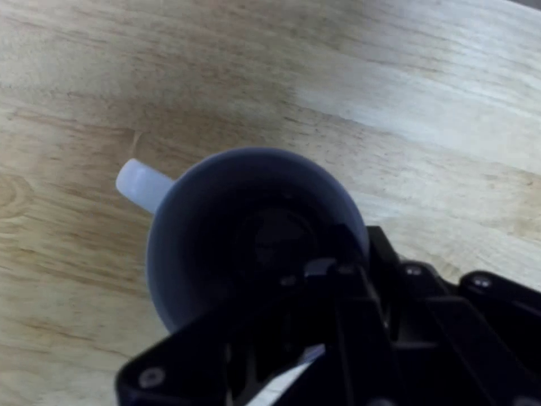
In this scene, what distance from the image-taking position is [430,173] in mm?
314

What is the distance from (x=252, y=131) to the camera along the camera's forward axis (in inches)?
12.05

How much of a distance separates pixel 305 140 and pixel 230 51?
88 mm

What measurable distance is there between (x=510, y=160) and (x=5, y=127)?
37.4cm

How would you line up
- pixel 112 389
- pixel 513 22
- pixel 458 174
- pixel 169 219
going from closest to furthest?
pixel 112 389
pixel 169 219
pixel 458 174
pixel 513 22

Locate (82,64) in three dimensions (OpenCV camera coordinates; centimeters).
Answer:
(-13.5, -10.0, 30.2)

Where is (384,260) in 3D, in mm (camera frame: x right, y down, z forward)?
(38, 20, 138)

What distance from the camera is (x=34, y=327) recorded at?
10.87 inches

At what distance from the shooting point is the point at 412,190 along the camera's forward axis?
12.24 inches

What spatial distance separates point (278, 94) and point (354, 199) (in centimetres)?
9.8

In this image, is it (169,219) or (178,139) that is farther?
(178,139)

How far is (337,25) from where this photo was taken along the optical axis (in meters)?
0.323

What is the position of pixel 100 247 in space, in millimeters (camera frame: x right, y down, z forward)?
(-116, 31, 286)

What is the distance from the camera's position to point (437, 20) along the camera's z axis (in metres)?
0.332

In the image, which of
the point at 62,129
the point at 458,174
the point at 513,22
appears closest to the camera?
the point at 62,129

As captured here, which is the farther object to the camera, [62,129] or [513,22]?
[513,22]

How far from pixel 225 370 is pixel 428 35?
0.323m

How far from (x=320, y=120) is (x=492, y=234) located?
158 millimetres

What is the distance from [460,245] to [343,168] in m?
0.107

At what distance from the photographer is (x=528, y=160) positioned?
0.323m

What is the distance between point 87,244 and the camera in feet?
0.937

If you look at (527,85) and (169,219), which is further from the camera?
(527,85)

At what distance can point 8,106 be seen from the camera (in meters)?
0.293
